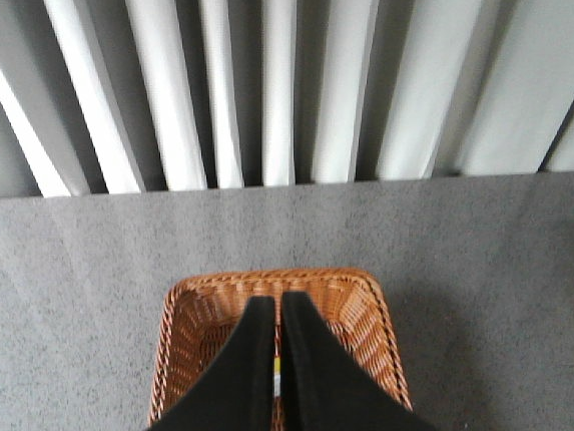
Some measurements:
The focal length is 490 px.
Check if the surface at column 529, row 377 is closer to camera than the surface at column 257, row 411. Return a boolean.
=> False
Find the depth of the surface at column 154, row 334. Round it.
=> About 59 cm.
Depth check: is the surface at column 418, row 172 in front of the surface at column 365, row 48 from the camera's point of view? Return a boolean.
=> False
Please report the distance between the lens and the surface at column 297, row 80. Round it.
=> About 65 cm.
I'd like the distance from the camera to the surface at column 76, row 36. Round it.
=> About 57 cm.
Q: distance between the surface at column 418, row 172 and the surface at column 154, row 334? Round it.
=> About 46 cm.
Give the 3D distance separating the surface at column 297, row 80 and the surface at column 76, row 36. Round it.
=> About 27 cm.
What's the spatial distance between the surface at column 529, row 377 and the surface at column 257, row 411? Round it.
=> About 58 cm.
